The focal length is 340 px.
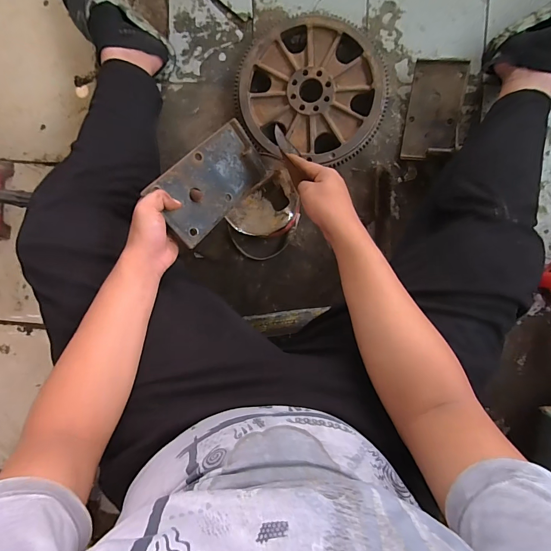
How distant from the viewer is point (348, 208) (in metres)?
0.453

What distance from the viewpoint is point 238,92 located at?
705mm

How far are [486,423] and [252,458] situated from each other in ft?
0.801

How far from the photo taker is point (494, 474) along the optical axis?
0.286 meters

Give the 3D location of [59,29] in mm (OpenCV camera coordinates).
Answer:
(-478, -544, 746)

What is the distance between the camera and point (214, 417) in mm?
396

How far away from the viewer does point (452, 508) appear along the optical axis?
297 millimetres

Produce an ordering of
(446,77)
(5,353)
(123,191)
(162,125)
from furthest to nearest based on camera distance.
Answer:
(5,353) > (162,125) > (446,77) > (123,191)

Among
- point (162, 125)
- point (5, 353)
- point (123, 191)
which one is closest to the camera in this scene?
point (123, 191)

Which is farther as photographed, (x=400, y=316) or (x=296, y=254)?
(x=296, y=254)

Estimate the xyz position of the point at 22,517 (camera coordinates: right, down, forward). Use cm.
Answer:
(-18.5, 17.7, 24.6)

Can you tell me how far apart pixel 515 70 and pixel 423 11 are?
229mm

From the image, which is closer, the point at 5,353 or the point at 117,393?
the point at 117,393

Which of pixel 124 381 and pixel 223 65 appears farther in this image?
pixel 223 65

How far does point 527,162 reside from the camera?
564mm

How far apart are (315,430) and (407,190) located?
57.7 cm

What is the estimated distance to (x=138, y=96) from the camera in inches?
25.08

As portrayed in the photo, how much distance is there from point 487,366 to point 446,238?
0.683 ft

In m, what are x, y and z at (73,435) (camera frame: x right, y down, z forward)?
(-0.219, 0.173, 0.364)

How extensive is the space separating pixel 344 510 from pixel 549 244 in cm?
74.4

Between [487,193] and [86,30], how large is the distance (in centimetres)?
82.1

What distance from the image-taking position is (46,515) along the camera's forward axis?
0.259 metres

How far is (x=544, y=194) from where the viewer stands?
2.353ft
